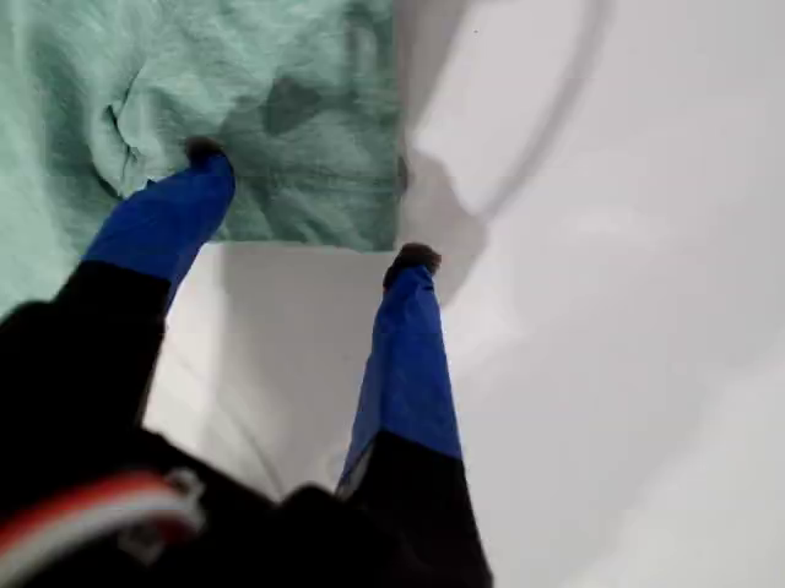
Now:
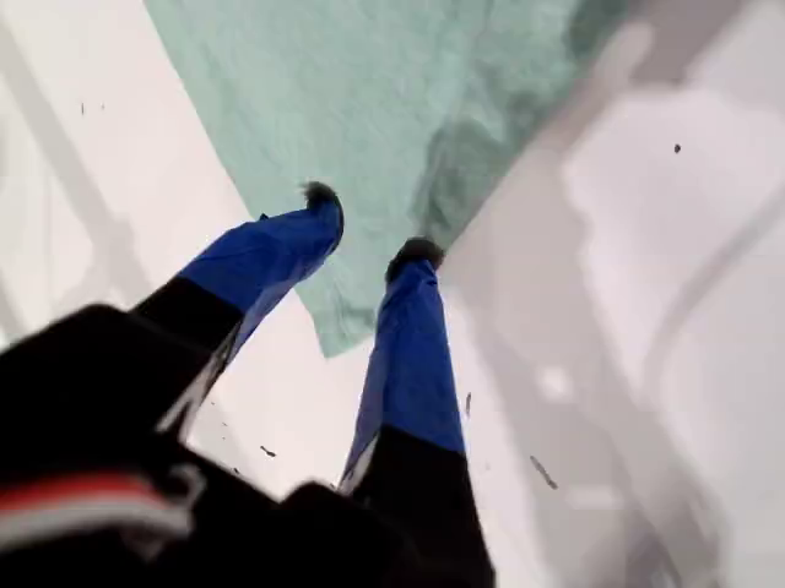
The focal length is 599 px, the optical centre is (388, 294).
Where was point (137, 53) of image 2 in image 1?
out of view
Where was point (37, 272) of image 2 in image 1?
out of view
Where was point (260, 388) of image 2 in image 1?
out of view
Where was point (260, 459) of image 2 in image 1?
out of view
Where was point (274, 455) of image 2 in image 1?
out of view
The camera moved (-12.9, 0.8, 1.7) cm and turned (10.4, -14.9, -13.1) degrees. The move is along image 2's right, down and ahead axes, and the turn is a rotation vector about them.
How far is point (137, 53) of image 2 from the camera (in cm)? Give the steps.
Same point in image 1: out of view, so can't triangulate
Depth by eye ≈ 34.6 cm
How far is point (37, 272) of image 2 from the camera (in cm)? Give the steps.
Same point in image 1: out of view, so can't triangulate
Depth by eye ≈ 43.4 cm
